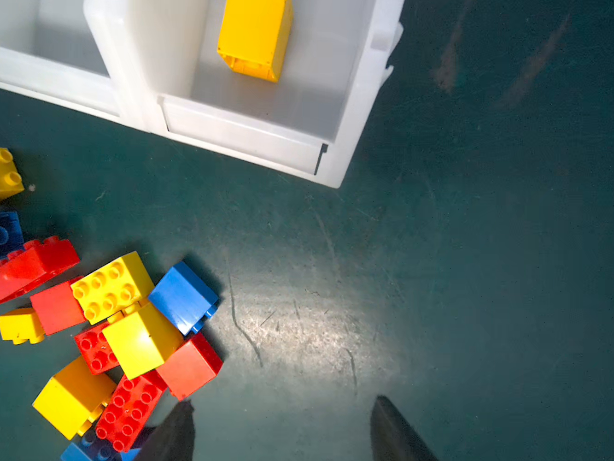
[INFO] the blue lego at pixel (183, 298) left/right of gripper: Left.
[INFO] TCP lateral offset to the white plastic end bin at pixel (278, 131): 0.2cm right.
[INFO] Cam-frame end effector up/down to face the white plastic end bin at pixel (278, 131): Up.
[INFO] the white plastic end bin at pixel (278, 131) ahead of fingertips along the gripper's pointing direction: 11.5cm.
